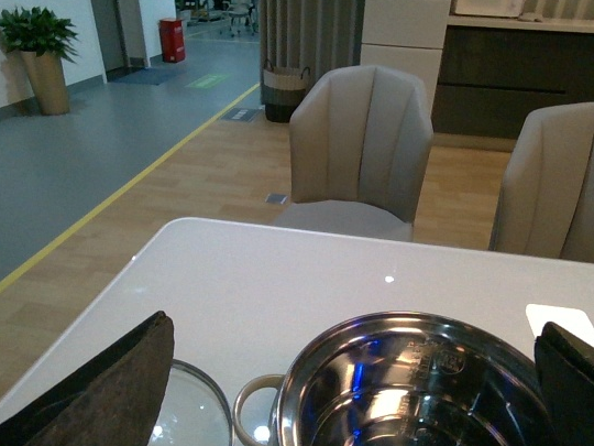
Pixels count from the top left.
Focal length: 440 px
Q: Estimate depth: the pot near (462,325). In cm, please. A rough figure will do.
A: Estimated at 40 centimetres.
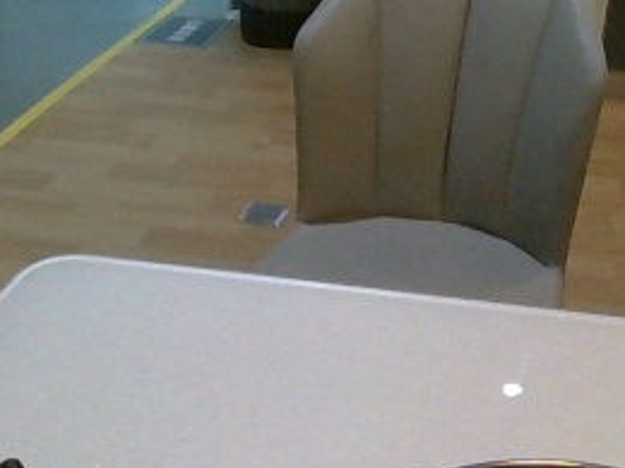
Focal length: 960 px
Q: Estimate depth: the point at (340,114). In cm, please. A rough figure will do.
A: Estimated at 153 centimetres.
